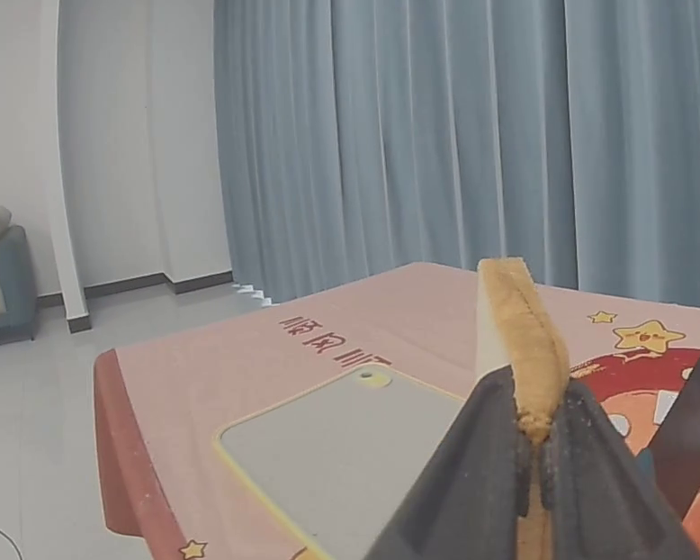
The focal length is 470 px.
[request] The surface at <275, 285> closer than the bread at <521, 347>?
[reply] nope
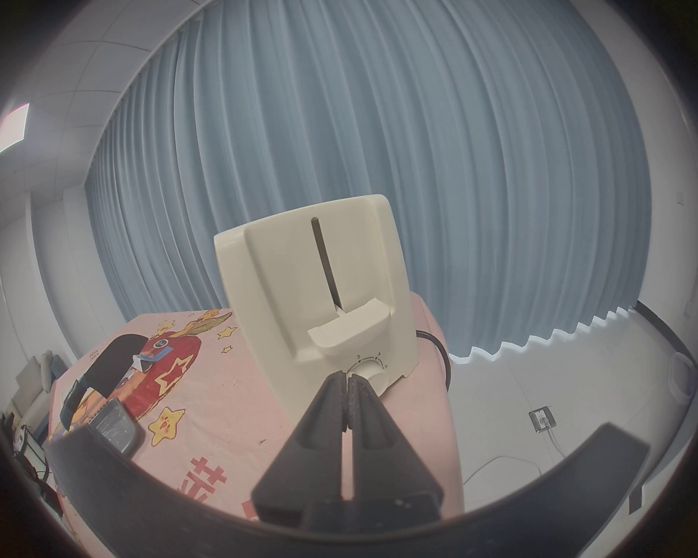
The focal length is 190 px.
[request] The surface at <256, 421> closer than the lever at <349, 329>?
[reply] nope
